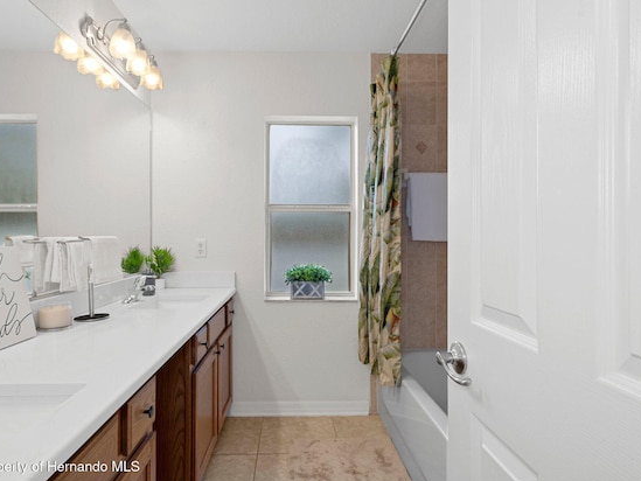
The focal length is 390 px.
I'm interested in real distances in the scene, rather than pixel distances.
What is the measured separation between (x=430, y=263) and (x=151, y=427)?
6.58 ft

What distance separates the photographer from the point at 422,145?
263 centimetres

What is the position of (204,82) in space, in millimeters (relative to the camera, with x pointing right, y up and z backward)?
(-776, 1058, -2552)

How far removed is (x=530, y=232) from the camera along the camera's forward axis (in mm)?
628

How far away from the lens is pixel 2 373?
37.4 inches

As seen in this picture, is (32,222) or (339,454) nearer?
(32,222)

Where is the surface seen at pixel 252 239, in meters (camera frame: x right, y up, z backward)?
(-0.46, 0.00, -2.59)

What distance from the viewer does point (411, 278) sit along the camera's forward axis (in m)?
2.62

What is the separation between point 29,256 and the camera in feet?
4.56

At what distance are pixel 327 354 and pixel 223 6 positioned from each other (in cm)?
218

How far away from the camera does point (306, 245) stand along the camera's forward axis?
110 inches

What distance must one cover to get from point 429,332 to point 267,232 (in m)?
1.29

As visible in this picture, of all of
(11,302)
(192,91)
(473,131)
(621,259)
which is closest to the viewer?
(621,259)

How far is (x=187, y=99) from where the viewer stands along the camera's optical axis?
2544 millimetres

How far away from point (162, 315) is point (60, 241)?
52 centimetres

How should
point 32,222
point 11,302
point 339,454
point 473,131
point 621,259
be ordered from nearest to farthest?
point 621,259
point 473,131
point 11,302
point 32,222
point 339,454

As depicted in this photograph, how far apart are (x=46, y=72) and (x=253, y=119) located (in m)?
1.28

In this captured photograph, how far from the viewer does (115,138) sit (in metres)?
2.07

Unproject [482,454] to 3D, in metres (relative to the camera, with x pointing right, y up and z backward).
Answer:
(0.32, -0.42, -0.77)

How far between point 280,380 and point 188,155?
1.63m

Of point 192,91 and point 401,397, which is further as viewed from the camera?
point 192,91

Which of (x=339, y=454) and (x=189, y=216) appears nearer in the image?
(x=339, y=454)

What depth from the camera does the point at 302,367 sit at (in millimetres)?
2602
